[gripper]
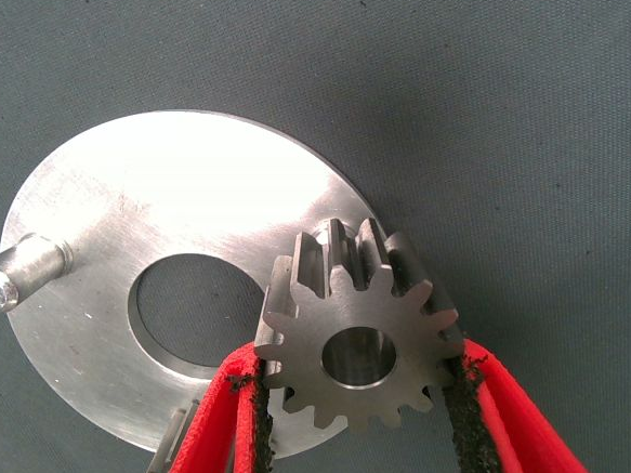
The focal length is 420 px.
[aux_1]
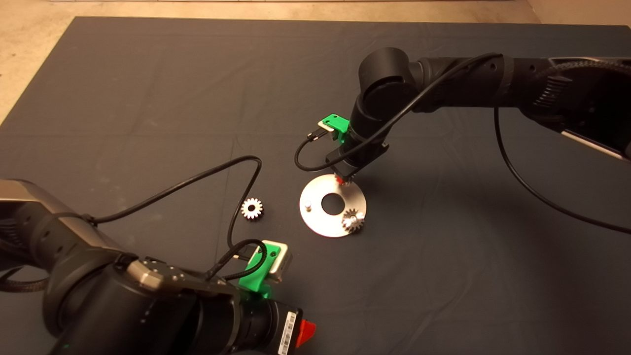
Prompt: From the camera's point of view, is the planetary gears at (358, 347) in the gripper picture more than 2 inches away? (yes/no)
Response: Yes

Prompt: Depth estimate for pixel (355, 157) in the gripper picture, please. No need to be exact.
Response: Approx. 5 inches

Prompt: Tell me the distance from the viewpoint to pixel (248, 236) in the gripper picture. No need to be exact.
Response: Approx. 5 inches

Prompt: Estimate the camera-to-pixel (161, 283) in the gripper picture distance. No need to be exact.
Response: Approx. 6 inches

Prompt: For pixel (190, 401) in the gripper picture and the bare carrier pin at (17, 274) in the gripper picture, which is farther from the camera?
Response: Pixel (190, 401) in the gripper picture

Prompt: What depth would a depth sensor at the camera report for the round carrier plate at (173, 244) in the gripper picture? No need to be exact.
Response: Approx. 5 inches

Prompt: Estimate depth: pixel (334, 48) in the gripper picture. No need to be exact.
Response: Approx. 5 inches

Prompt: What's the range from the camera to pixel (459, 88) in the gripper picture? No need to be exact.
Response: Approx. 5 inches

